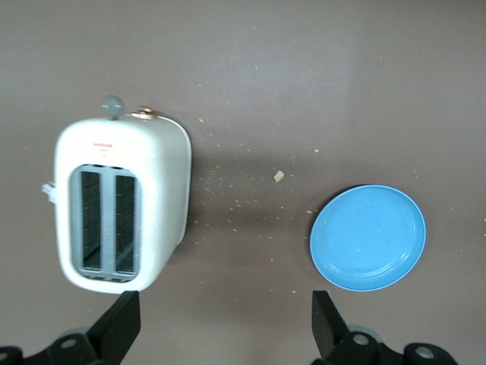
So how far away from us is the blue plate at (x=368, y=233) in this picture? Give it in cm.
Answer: Around 51.8 cm
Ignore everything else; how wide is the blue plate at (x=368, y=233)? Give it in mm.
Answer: Around 195 mm
